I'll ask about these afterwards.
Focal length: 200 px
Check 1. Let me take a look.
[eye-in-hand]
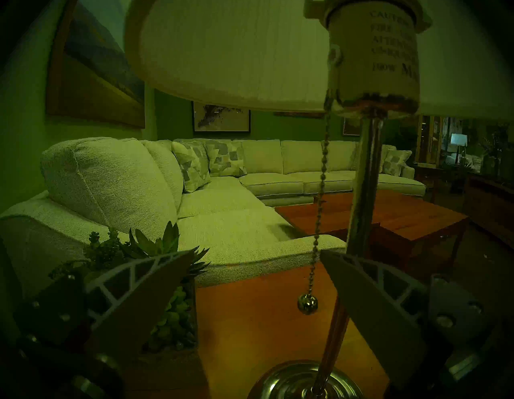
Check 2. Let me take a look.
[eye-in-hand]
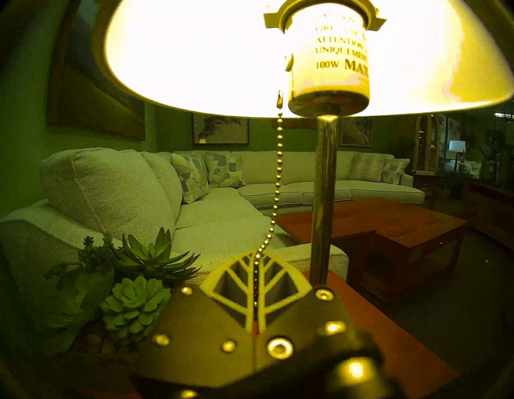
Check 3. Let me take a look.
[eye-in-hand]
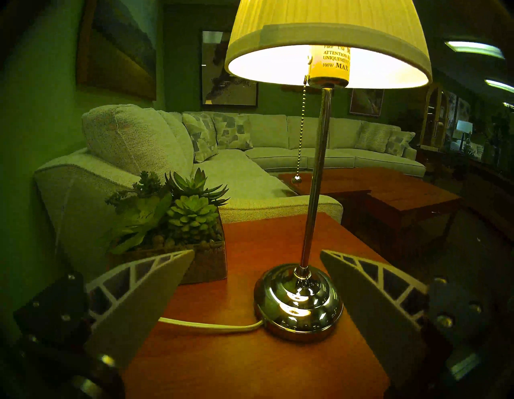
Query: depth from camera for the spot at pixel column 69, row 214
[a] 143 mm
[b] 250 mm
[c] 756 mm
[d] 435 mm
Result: d
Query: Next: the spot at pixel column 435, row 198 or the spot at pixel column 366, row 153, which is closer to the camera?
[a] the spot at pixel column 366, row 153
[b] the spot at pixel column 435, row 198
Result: b
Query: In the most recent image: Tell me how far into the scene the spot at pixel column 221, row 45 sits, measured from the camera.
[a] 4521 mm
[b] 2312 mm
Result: b
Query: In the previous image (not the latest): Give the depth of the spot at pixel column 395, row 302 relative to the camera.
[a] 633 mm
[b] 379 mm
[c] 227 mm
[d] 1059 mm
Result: d
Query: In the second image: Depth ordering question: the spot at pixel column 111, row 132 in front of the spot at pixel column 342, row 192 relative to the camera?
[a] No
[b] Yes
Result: b
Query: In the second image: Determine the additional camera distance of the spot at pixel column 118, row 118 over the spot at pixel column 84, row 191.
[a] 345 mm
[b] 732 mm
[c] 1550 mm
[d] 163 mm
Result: b
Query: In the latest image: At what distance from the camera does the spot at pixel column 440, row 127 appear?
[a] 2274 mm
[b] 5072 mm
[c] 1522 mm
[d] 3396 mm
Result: d
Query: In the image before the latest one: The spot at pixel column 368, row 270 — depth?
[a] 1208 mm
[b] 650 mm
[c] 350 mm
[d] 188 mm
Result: a
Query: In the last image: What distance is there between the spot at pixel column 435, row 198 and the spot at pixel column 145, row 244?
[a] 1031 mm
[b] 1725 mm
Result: b
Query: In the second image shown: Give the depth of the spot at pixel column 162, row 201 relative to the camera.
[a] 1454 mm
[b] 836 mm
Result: b
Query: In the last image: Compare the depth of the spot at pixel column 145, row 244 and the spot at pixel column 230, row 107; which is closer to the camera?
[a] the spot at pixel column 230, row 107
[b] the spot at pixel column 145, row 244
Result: b
